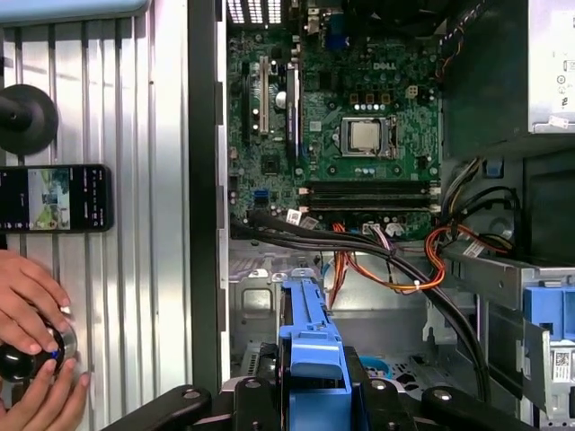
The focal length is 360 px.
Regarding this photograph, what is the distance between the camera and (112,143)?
42.5 cm

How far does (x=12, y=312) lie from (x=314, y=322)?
1.248 ft

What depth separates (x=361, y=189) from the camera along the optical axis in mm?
404

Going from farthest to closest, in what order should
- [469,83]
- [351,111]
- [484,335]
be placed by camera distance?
[351,111] → [469,83] → [484,335]

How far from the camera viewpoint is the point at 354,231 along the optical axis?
0.394 m

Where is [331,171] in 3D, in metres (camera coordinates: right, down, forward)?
(0.050, -0.055, 0.409)

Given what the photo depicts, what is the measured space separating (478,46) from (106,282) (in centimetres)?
48.2

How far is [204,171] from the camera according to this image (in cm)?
25.4

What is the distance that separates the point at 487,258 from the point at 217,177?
263mm

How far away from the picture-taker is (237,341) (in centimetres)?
42.4

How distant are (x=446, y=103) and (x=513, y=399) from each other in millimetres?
307

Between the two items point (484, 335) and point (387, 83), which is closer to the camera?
point (484, 335)

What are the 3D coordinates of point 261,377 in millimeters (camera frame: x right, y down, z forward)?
(-8, 50, 112)

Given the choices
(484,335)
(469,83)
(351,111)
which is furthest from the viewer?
(351,111)

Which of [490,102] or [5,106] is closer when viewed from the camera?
[490,102]

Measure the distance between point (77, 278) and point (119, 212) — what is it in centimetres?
9.6

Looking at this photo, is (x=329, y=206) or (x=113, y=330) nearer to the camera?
(x=329, y=206)

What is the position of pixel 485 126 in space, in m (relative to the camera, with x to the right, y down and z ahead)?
(0.186, -0.088, 0.332)

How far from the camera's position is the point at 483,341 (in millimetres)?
320

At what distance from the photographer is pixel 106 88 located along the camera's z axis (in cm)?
42.3

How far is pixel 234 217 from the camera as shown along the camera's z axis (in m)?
0.407

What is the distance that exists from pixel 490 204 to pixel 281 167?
0.253 m

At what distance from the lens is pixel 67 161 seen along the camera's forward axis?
0.425m
